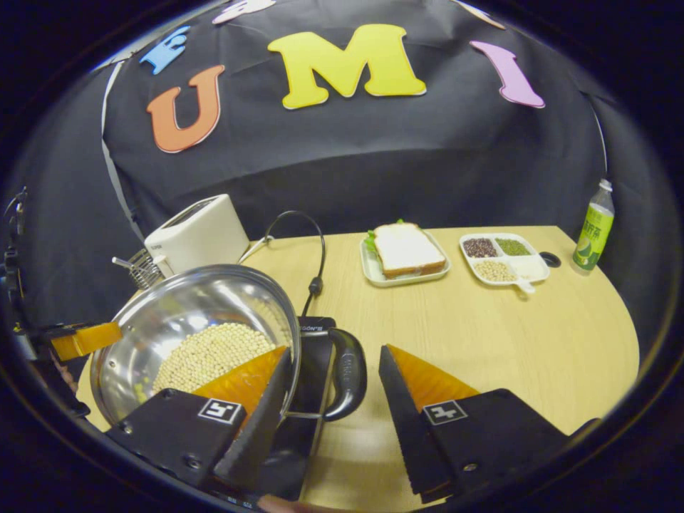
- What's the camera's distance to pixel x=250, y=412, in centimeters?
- I'd say 6.9 cm.
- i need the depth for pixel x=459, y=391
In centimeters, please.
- It's 7.9 cm away.
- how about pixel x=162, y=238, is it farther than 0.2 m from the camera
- yes
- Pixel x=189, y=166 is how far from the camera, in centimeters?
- It's about 53.6 cm away.
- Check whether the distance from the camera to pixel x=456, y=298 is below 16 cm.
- no
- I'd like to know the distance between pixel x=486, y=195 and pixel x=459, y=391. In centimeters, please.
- The distance is about 66.8 cm.
